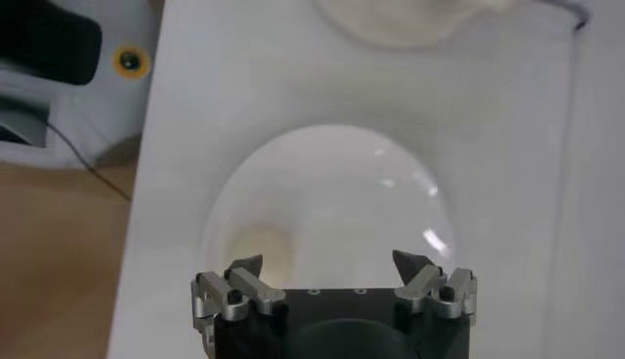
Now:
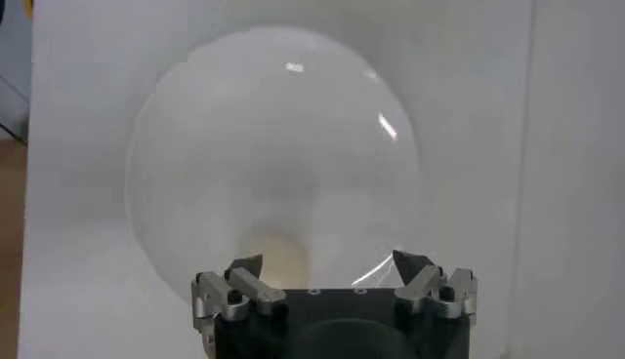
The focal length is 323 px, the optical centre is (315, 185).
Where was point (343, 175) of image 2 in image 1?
[381, 249]
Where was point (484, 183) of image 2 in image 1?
[513, 261]
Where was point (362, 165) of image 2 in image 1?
[399, 241]
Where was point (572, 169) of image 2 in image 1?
[604, 252]
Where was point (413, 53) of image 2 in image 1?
[451, 141]
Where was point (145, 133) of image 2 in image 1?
[220, 208]
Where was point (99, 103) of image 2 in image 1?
[186, 181]
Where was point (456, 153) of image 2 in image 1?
[487, 232]
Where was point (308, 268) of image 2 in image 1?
hidden
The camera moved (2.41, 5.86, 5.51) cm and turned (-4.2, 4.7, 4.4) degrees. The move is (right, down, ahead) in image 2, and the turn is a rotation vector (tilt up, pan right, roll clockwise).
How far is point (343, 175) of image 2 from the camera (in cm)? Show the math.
Same point in image 1: (381, 249)
Lens distortion: small
Without the rotation = (381, 249) rotated by (4.2, -4.7, -4.4) degrees = (357, 220)
Disparity in y = 220 - 175 = 45 px
Pixels from centre = 220 - 185 = 35 px
Depth = (focal length * move down - pixels from centre * move ahead) / disparity = (323 * 5.86 - 35 * 5.51) / 45 = (1892.78 - 192.85) / 45 = 1699.93 / 45 = 37.8 cm
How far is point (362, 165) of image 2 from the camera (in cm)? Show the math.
Same point in image 1: (399, 241)
Lens distortion: small
Without the rotation = (399, 241) rotated by (4.2, -4.7, -4.4) degrees = (374, 211)
Disparity in y = 211 - 165 = 46 px
Pixels from centre = 211 - 185 = 26 px
Depth = (focal length * move down - pixels from centre * move ahead) / disparity = (323 * 5.86 - 26 * 5.51) / 46 = (1892.78 - 143.26) / 46 = 1749.52 / 46 = 38.0 cm
